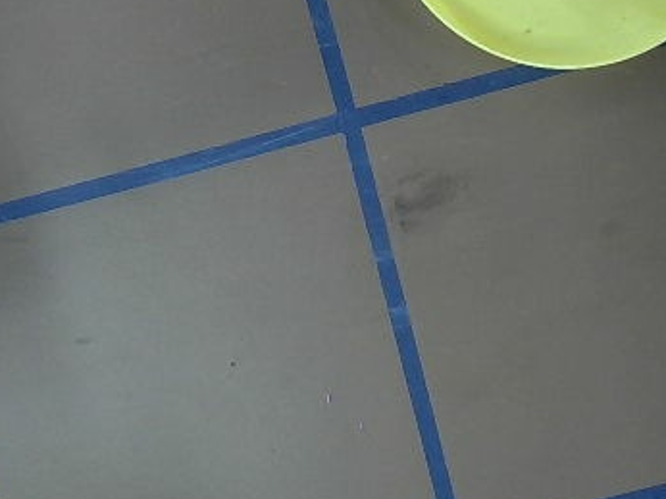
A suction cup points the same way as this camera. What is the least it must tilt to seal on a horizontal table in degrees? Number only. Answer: 11
